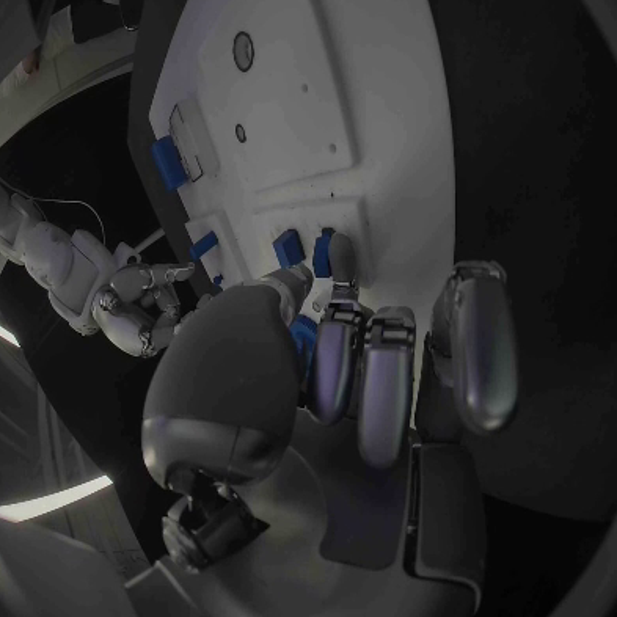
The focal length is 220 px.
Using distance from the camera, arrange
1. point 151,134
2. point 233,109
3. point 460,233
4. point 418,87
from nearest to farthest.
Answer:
point 418,87 < point 460,233 < point 233,109 < point 151,134

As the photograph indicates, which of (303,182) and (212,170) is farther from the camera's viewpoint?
(212,170)

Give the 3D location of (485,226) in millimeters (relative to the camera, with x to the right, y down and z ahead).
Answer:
(92, -32, 84)

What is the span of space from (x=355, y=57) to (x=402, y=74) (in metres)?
0.025

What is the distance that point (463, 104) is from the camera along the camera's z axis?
0.062 meters

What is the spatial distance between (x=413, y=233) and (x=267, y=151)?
10.6cm

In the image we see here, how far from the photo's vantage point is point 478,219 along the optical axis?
0.086m

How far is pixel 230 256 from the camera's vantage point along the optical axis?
25.4cm

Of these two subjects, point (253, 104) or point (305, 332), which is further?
point (305, 332)

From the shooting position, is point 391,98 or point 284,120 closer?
point 391,98

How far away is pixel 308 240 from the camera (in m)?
0.154

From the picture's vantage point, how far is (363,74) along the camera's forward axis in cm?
7.6

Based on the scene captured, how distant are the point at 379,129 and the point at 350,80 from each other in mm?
25

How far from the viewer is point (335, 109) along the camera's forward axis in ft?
0.288

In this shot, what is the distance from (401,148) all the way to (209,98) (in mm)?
170

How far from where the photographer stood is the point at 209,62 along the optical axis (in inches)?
4.38

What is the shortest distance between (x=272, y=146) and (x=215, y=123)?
83 millimetres

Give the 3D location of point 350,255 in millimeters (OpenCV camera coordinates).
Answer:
(26, -26, 125)

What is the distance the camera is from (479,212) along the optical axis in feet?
0.274

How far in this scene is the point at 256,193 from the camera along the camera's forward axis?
0.582ft

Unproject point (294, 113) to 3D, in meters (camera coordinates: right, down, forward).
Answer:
(-0.008, -0.090, 0.102)

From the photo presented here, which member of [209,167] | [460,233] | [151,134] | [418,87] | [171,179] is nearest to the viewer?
[418,87]

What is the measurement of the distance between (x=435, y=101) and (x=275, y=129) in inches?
3.74
